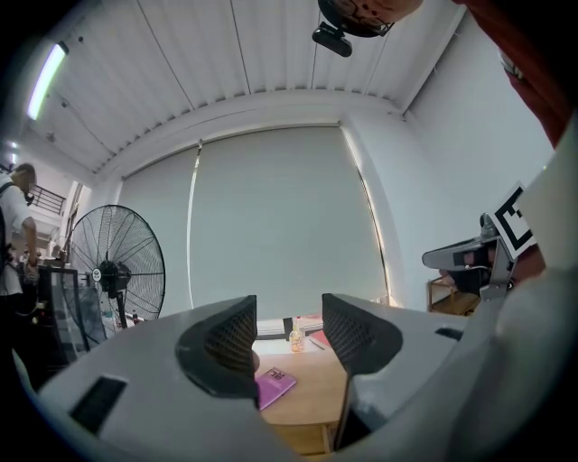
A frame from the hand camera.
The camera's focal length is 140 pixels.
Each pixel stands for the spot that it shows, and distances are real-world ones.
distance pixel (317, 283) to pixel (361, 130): 158.8 cm.
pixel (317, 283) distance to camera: 103.2 cm.
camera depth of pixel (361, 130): 115.2 cm.
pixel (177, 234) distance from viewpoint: 113.8 cm.
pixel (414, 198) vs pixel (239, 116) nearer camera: Pixel (414, 198).
